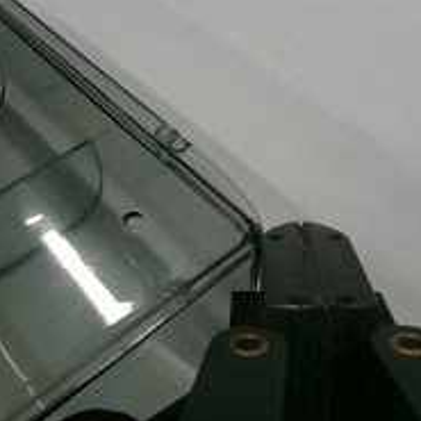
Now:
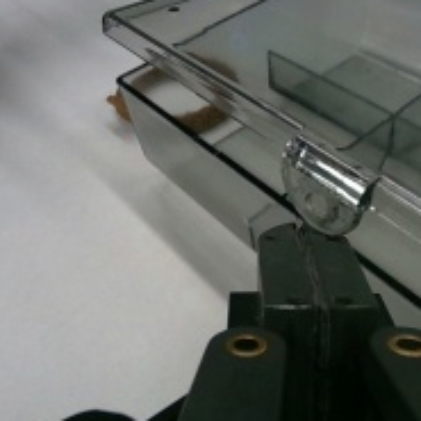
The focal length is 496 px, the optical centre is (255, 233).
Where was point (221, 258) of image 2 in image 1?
out of view
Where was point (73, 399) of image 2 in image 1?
out of view
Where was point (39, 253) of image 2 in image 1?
out of view
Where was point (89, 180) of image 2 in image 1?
out of view
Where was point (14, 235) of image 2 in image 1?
out of view
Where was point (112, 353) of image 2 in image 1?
out of view
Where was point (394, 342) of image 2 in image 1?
on the gripper
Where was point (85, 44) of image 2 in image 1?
out of view
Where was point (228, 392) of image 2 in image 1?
on the gripper
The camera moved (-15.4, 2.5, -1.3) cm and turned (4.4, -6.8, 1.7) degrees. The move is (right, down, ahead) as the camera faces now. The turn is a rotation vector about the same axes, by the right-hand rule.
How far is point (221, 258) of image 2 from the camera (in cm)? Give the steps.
Same point in image 1: out of view, so can't triangulate
Depth by eye ~ 16.0 cm
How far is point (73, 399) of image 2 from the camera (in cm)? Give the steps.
Same point in image 1: out of view, so can't triangulate
Depth by eye ~ 13.4 cm
